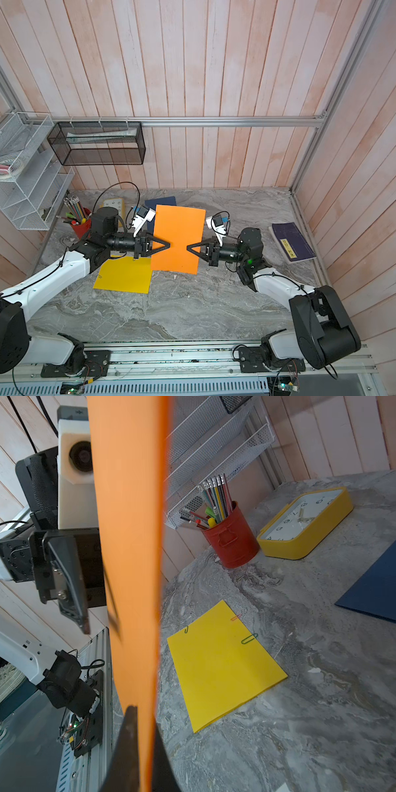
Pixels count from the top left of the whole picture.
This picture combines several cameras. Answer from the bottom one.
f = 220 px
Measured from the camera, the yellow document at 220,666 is 394 mm away.
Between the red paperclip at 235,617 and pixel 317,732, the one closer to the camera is pixel 317,732.
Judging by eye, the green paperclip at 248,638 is 408 mm from the camera.
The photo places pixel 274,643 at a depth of 377 mm.
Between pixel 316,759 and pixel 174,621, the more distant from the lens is pixel 174,621.
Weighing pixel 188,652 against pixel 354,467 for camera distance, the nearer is pixel 188,652.
